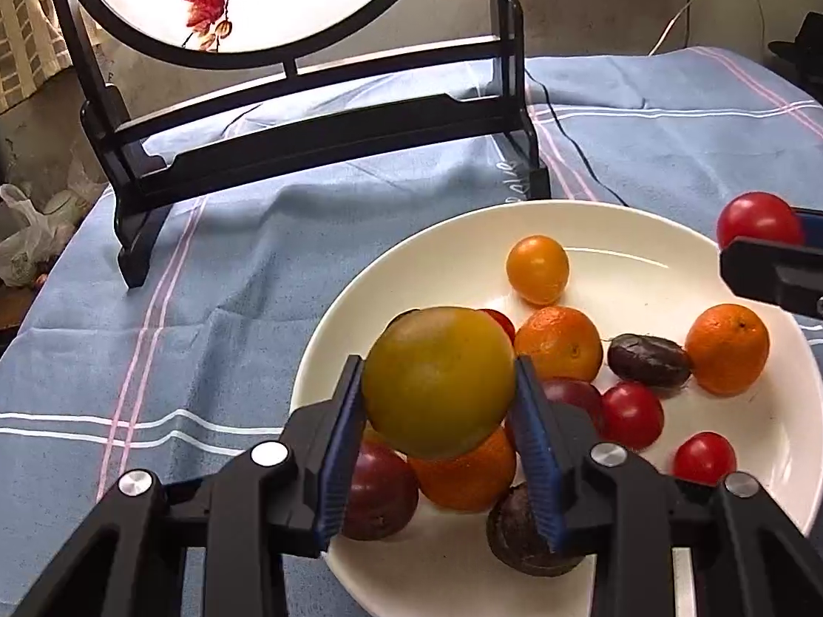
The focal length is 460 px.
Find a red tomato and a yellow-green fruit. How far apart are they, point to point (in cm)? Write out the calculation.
Red tomato: pixel (766, 216), depth ~ 10.9 cm
Yellow-green fruit: pixel (437, 376), depth ~ 9.9 cm
Offset across the image ~ 10.5 cm
Depth offset = 10.9 - 9.9 = 1.0 cm
Total distance = sqrt(offset across the image**2 + depth offset**2) = sqrt(10.5**2 + 1.0**2) = 10.5 cm
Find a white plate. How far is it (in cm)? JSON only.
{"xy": [433, 583], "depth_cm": 14.6}
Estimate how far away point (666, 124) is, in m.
0.414
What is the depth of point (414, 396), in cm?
9.7
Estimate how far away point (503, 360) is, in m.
0.108
